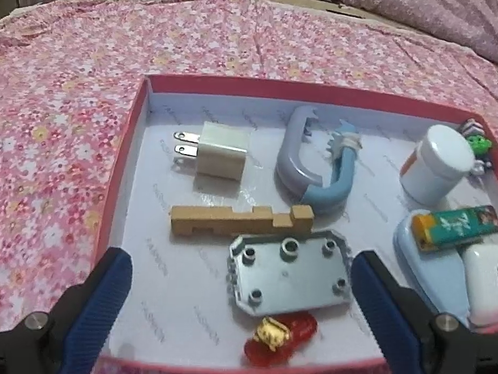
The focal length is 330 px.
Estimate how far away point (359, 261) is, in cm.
10.7
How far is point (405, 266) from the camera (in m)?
0.178
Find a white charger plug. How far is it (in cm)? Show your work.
Pixel: (218, 149)
Endpoints: (205, 174), (214, 122)
Size in pixels = sqrt((214 - 205)^2 + (174 - 122)^2) = 53 px
Actual size: about 3.1 cm
Distance from the camera = focal length * actual size / size in pixels = 330 * 3.1 / 53 = 19.3 cm
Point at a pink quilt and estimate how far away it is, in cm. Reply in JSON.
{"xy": [2, 147], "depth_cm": 19.5}
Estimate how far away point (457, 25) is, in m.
0.528
